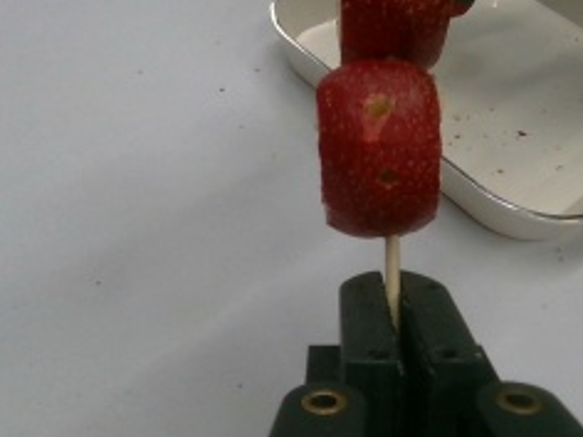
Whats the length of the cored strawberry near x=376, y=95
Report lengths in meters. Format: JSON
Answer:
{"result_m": 0.026}
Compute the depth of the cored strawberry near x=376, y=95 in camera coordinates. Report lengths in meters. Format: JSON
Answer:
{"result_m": 0.074}
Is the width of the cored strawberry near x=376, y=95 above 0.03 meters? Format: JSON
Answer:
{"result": false}
